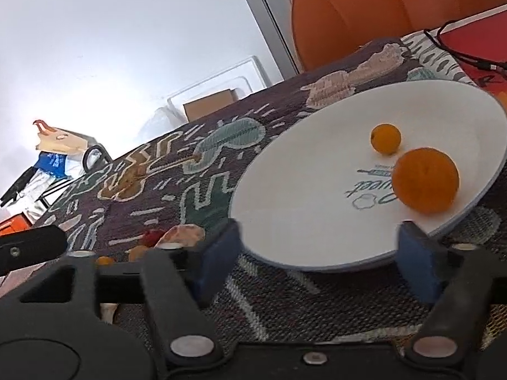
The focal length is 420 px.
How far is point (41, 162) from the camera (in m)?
1.751
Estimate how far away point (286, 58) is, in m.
1.837
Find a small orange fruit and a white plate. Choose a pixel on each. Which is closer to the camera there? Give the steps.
Small orange fruit: at (425, 173), depth ~ 24.1 cm
White plate: at (314, 203), depth ~ 31.9 cm
Comparison: 24.1 < 31.9
Closer to the camera: small orange fruit
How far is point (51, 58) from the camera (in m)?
1.750
